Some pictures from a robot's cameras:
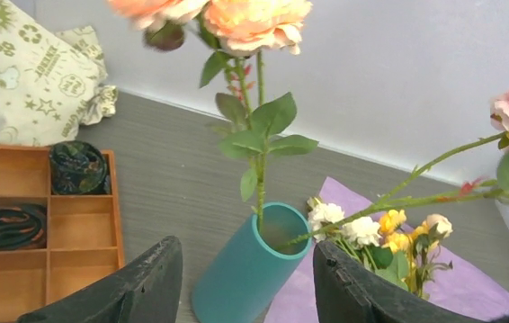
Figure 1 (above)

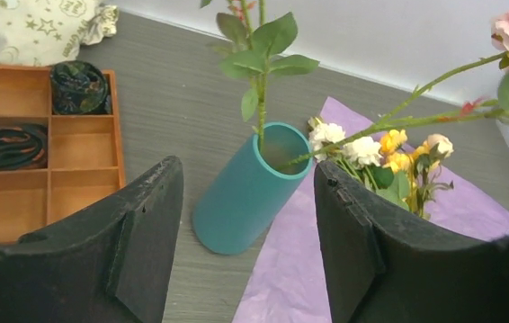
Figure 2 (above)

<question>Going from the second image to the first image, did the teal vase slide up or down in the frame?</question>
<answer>down</answer>
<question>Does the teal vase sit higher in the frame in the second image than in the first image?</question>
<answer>yes</answer>
